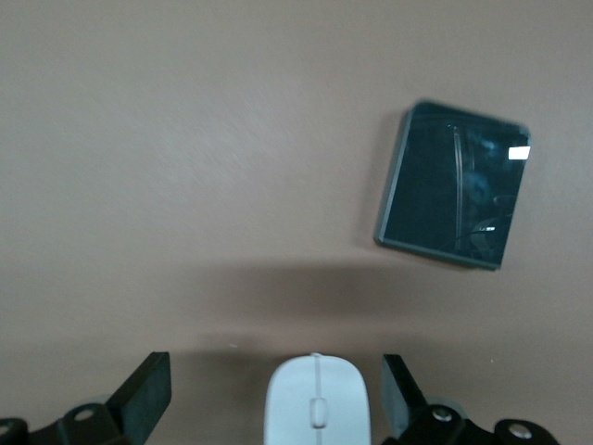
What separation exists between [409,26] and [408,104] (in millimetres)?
46

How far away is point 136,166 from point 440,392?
232 mm

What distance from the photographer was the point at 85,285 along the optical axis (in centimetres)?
21.2

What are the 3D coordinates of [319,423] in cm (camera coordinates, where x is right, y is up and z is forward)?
(1.0, -10.2, 18.6)

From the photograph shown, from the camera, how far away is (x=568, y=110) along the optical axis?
0.721ft

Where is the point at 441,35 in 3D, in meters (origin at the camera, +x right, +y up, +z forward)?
(0.086, 0.115, 0.215)

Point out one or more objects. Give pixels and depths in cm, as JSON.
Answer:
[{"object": "mouse", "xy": [318, 404], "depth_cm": 18.8}]

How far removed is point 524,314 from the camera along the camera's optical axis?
8.86 inches

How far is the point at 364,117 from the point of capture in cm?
21.5

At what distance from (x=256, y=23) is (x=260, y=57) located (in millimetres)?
20

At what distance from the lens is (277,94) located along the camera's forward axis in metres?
0.213

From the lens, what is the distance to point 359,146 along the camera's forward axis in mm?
216

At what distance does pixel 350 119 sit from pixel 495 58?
3.78 inches

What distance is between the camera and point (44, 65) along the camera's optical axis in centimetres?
20.5

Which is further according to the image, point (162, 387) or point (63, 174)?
point (63, 174)

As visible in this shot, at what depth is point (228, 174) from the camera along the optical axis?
0.213 m

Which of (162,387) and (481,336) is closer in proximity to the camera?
(162,387)
